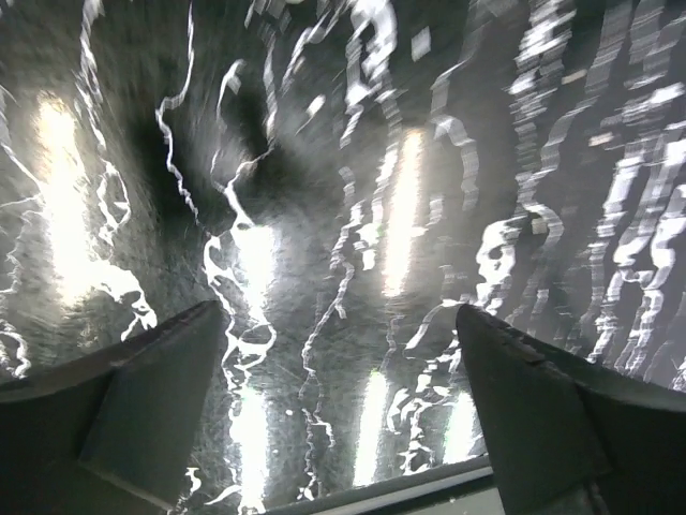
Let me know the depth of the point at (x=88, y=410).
roughly 73 mm
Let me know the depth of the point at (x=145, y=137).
roughly 171 mm
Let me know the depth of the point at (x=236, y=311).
roughly 215 mm
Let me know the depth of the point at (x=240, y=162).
roughly 189 mm
